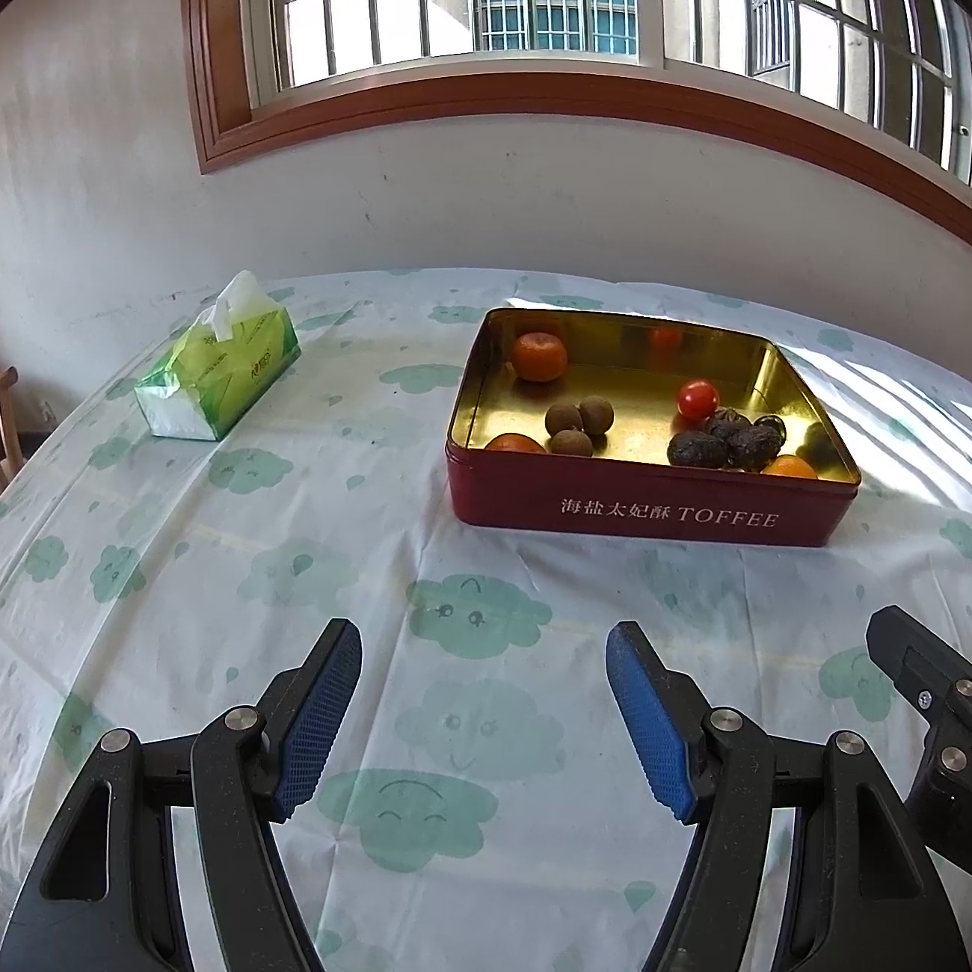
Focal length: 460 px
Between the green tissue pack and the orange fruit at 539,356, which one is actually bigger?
green tissue pack

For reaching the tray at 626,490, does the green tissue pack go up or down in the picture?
down

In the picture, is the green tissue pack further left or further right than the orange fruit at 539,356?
left

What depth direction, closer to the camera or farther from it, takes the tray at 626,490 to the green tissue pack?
farther

